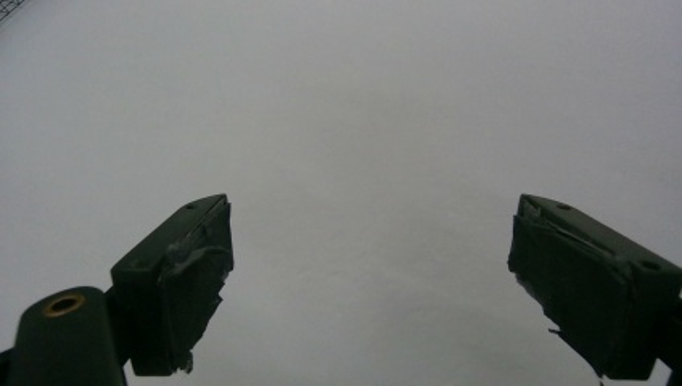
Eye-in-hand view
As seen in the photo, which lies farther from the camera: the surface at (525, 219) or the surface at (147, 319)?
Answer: surface at (525, 219)
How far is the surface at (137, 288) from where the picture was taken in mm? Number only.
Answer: 63
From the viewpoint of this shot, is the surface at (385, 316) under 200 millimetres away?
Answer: Yes
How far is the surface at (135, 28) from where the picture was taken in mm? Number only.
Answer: 278
